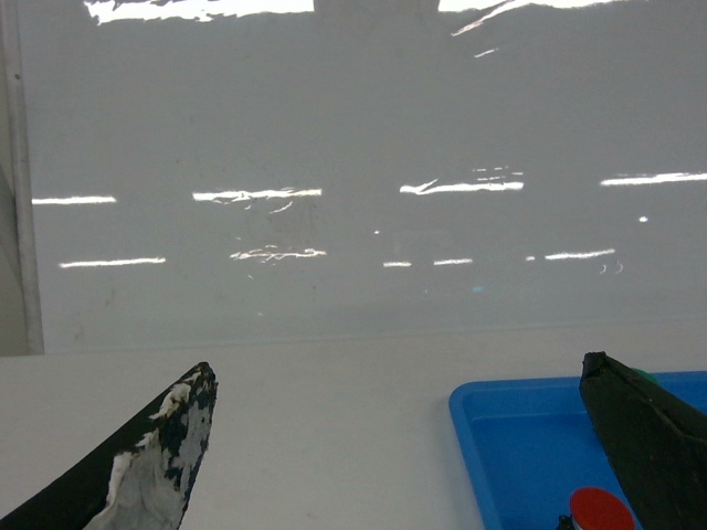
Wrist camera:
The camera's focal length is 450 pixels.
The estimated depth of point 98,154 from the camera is 55.9 centimeters.
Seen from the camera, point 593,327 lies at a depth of 59.3 centimeters.
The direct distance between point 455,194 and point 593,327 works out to 25.5 centimeters.
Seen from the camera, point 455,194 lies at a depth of 59.4 centimeters.
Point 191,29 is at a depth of 54.6 centimeters.
